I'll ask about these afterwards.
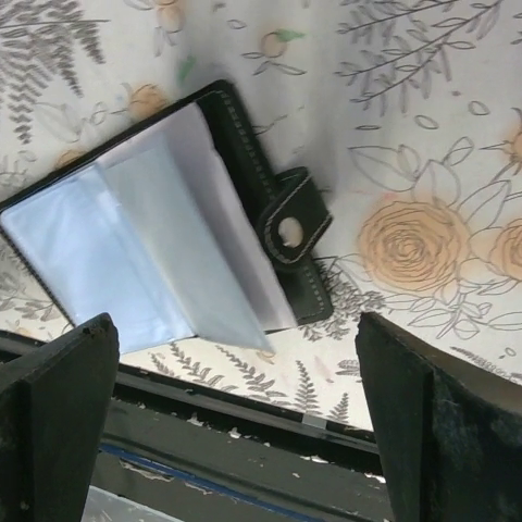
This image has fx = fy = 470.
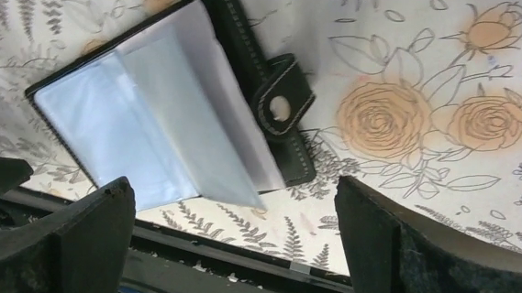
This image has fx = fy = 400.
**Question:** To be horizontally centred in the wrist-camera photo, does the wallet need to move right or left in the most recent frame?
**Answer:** right

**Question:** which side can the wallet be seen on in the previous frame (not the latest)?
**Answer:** left

